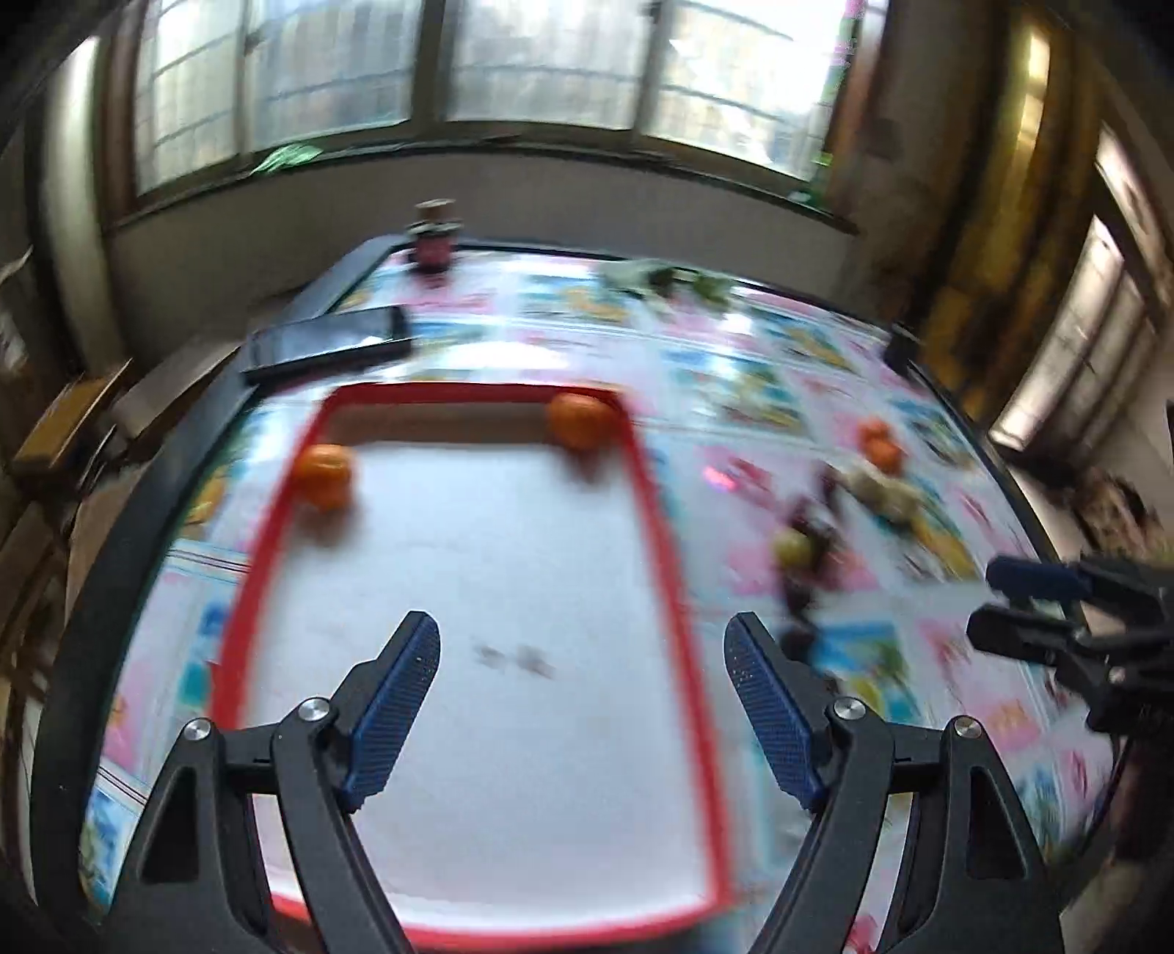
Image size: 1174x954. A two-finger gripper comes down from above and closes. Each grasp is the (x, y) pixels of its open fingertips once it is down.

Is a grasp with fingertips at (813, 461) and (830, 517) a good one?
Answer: Yes

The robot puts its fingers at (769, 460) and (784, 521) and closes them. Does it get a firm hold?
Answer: No

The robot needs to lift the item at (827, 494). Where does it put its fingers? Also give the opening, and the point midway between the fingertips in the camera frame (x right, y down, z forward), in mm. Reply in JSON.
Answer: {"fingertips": [[802, 481], [842, 493]], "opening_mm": 37, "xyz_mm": [179, -7, 304]}

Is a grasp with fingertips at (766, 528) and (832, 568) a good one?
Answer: Yes

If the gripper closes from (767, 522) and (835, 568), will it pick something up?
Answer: Yes

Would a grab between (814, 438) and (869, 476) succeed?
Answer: No

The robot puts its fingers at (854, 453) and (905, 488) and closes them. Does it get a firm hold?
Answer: Yes

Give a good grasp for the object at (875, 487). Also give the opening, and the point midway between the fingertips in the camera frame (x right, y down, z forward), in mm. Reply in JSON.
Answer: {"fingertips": [[852, 457], [918, 528]], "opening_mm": 84, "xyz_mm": [248, -4, 310]}

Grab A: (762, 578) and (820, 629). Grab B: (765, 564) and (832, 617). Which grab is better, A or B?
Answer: A

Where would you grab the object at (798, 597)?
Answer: [[759, 573], [826, 629]]

